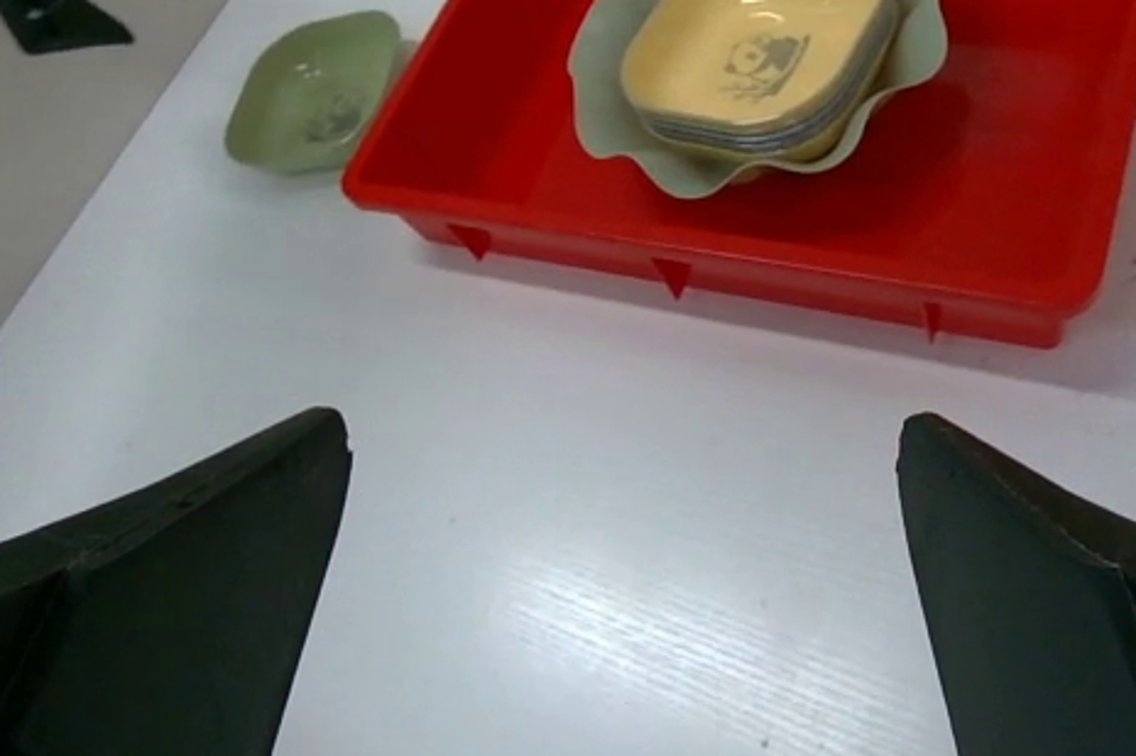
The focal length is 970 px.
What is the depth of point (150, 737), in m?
0.092
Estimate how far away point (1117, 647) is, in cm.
7.8
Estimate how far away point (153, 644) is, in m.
0.093
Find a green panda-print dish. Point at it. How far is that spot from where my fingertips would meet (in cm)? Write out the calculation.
Where the fingertips would meet: pixel (617, 432), depth ≈ 14.9 cm
Green panda-print dish: pixel (317, 89), depth ≈ 76.9 cm
Ahead = object depth − fingertip depth = 76.9 − 14.9 = 62.0 cm
Right of the fingertips ≈ -26.6 cm
Down from the fingertips ≈ -19.5 cm
Distance = √(ahead² + right² + down²) = √(62.0² + (-26.6)² + (-19.5)²) = 70.2 cm
